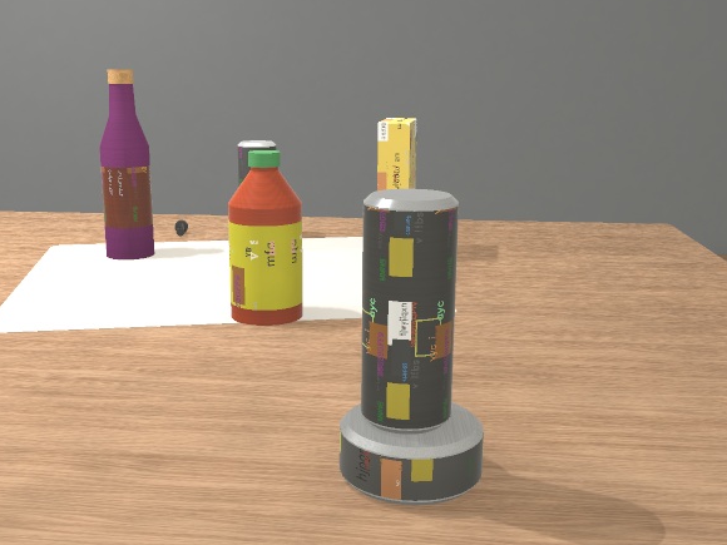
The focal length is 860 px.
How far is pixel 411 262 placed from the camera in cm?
46.0

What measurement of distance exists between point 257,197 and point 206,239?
0.428 meters

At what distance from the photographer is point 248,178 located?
0.792 meters

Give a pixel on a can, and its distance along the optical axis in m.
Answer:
(407, 308), 0.466 m

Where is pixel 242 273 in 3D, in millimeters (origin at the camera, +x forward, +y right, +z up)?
(795, -113, -1)

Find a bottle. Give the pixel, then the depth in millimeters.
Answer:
[265,246], 783 millimeters

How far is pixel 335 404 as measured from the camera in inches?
24.43

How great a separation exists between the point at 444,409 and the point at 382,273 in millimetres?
89

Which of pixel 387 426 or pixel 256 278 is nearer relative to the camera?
pixel 387 426

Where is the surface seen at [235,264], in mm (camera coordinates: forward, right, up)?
(800, -120, 7)

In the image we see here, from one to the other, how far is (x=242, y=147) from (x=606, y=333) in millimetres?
575

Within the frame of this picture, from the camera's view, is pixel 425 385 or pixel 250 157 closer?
pixel 425 385

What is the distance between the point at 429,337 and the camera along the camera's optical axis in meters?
0.472

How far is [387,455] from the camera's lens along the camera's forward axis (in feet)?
1.546

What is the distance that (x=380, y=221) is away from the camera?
461 millimetres

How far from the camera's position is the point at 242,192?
0.788 m

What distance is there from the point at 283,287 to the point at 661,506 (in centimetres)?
41.3

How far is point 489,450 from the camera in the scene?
1.804 feet
